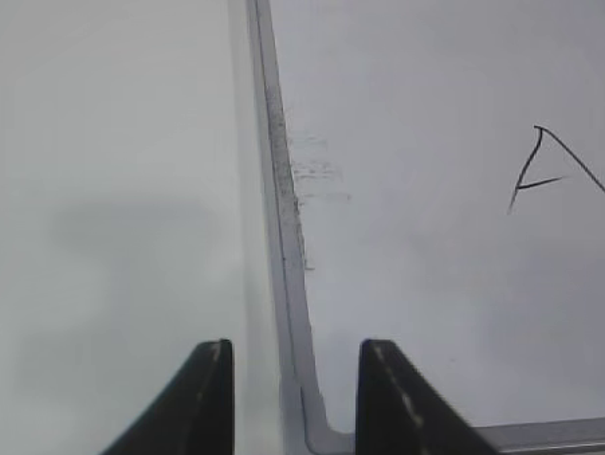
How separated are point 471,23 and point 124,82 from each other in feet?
0.87

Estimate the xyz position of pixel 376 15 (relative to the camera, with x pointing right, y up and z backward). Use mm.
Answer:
(57, 165, -513)

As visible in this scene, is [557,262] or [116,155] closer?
[557,262]

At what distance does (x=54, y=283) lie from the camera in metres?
0.36

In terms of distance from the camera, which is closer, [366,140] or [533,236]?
[533,236]

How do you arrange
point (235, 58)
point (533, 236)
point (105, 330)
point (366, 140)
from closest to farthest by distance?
point (105, 330) < point (533, 236) < point (366, 140) < point (235, 58)

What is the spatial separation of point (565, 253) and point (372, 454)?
30.8 cm

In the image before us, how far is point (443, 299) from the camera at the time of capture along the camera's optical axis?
1.176 feet

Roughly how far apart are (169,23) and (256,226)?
0.692 ft

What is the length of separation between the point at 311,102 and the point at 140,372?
21.7 cm

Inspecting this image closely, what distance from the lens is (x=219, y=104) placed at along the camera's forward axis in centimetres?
45.5

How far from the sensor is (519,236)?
15.17 inches

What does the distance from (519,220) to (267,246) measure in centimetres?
14.9

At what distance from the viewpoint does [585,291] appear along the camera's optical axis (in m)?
0.36

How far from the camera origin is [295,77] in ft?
1.53

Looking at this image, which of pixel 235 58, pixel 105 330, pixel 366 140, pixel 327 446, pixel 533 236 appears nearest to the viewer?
pixel 327 446

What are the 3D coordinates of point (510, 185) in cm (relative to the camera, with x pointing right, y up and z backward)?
(12.7, 2.6, -40.9)

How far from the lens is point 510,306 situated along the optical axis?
0.36 meters

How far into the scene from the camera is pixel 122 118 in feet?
1.46

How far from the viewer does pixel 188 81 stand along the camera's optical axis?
469 mm

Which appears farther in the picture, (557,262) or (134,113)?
(134,113)

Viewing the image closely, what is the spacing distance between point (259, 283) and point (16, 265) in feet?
0.45

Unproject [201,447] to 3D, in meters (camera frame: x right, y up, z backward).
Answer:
(-0.013, -0.029, -0.086)
